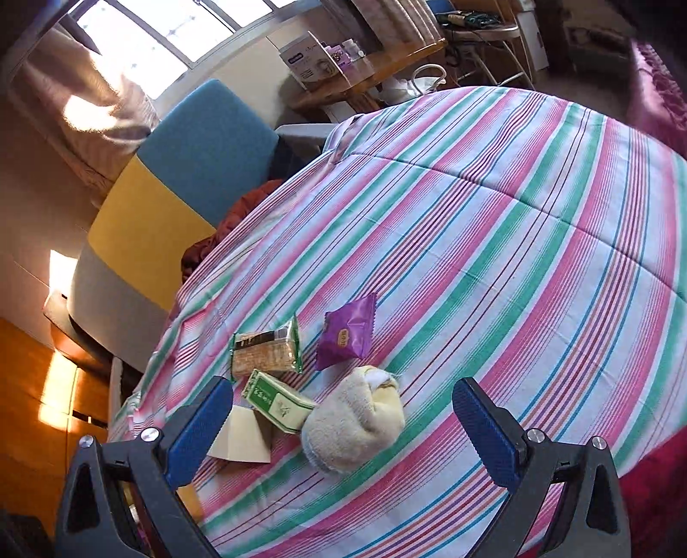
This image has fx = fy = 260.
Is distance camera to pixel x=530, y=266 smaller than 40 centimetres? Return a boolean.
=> true
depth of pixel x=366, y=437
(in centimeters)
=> The depth is 14.0 centimetres.
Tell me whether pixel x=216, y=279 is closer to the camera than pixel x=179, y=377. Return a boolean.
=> false
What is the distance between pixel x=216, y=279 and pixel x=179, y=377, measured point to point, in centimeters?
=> Just about 16.7 centimetres.
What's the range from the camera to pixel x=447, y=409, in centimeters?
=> 15.5 centimetres.
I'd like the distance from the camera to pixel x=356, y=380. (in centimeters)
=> About 16.0 centimetres from the camera.
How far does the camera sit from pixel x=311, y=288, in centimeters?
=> Somewhere near 28.2 centimetres.
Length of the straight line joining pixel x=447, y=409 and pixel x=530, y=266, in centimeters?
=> They're about 12.4 centimetres apart.
